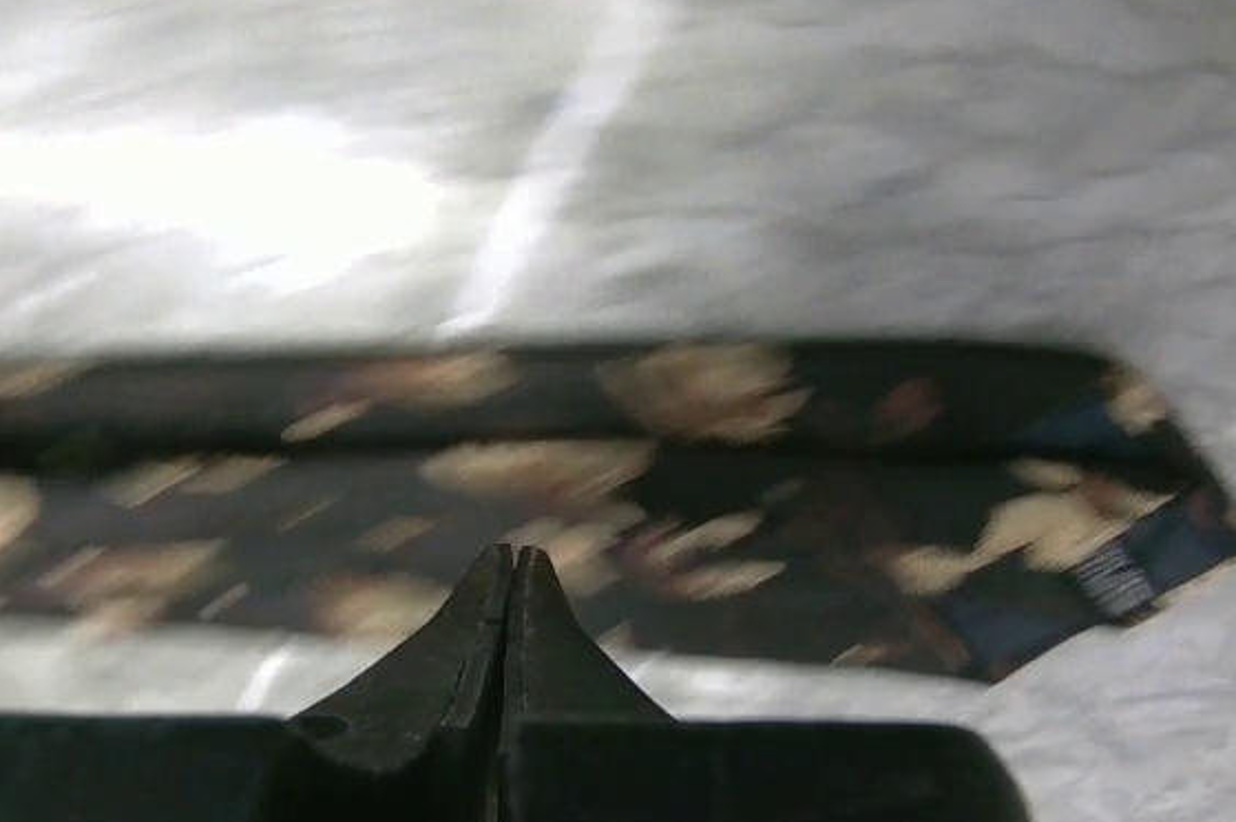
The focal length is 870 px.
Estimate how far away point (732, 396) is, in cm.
15.4
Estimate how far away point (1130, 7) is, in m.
0.118
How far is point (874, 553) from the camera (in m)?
0.164
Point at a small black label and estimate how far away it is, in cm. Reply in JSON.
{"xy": [1111, 577], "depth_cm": 16.0}
